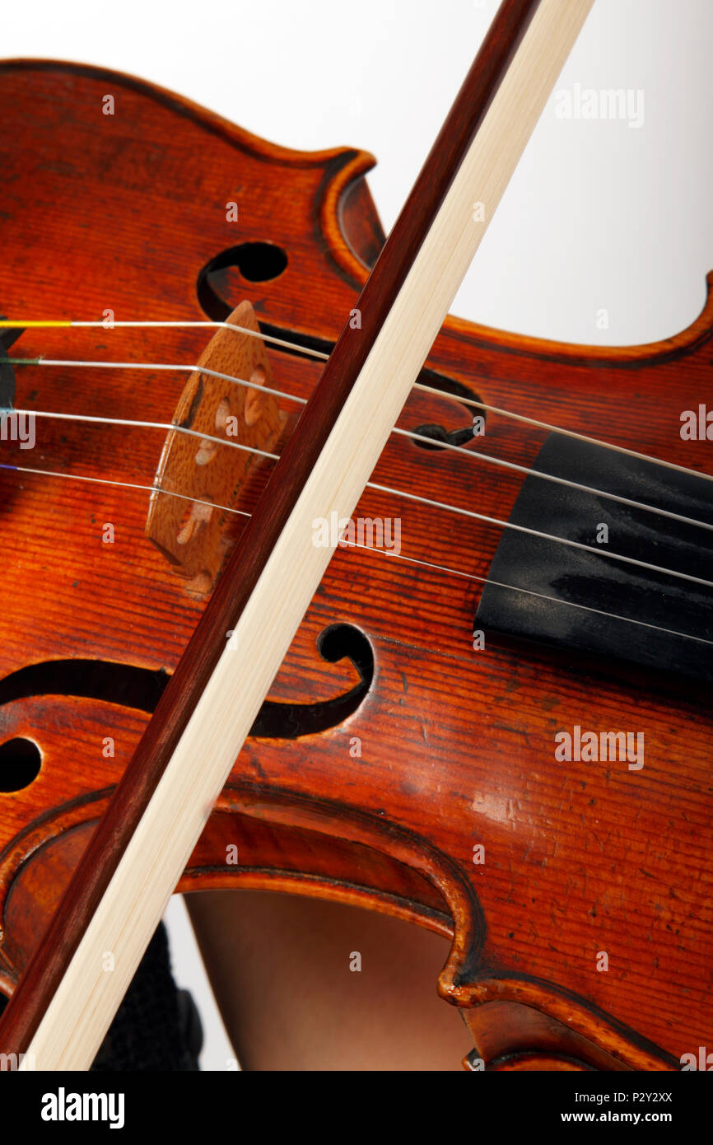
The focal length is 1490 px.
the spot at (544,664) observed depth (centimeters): 20.2
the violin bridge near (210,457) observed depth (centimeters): 20.9
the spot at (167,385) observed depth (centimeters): 22.7
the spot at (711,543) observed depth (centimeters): 20.2
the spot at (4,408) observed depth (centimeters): 22.0
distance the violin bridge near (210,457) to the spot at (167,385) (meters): 0.023
